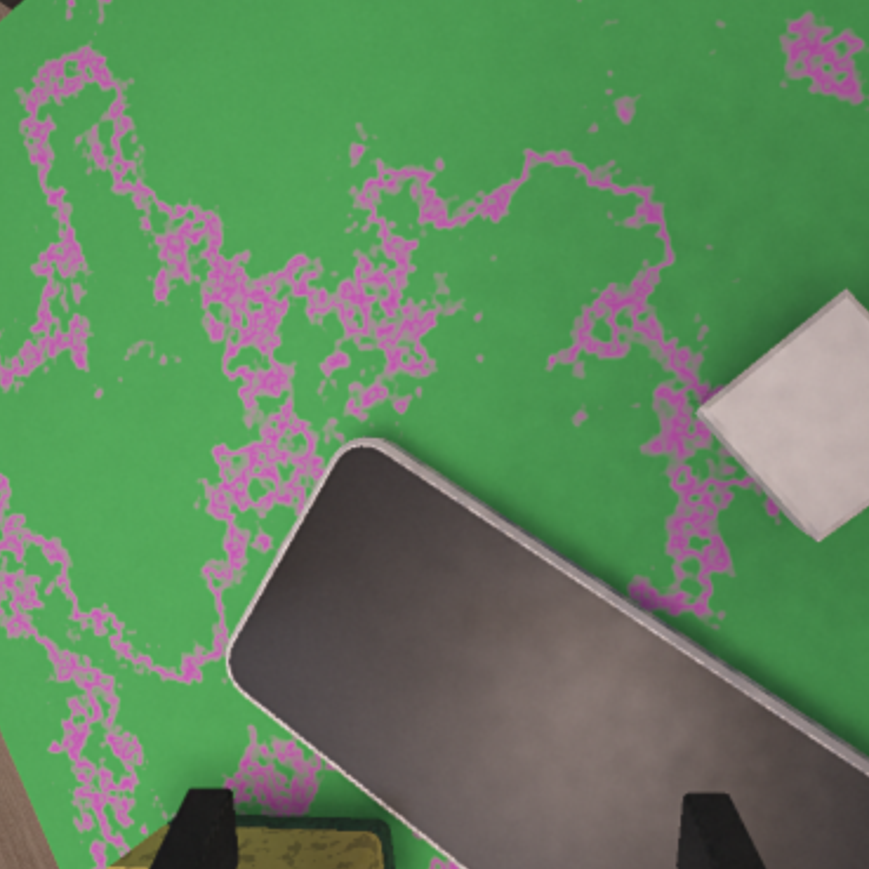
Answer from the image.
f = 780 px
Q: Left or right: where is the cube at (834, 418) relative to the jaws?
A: Right, that's it.
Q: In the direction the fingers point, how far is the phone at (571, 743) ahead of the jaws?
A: It's 0.055 m.
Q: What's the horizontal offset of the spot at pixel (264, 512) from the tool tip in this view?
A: Just about 0.051 m left.
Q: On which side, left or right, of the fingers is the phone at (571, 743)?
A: Confirmed: right.
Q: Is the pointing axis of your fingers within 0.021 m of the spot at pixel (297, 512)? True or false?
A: False
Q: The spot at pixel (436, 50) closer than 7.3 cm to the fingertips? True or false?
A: False
